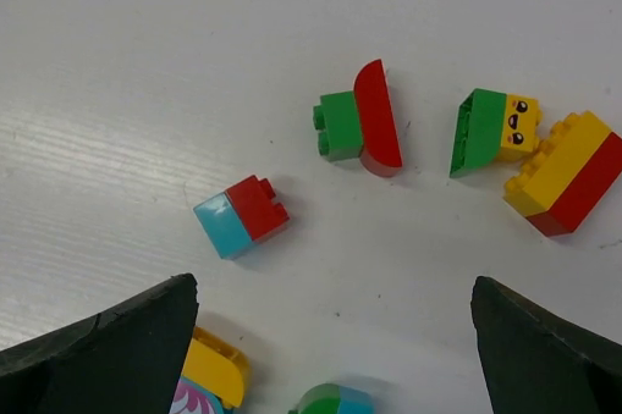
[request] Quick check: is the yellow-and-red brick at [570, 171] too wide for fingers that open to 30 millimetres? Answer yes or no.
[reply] Yes
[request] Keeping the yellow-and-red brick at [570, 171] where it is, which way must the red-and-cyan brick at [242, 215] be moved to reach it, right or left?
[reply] Right
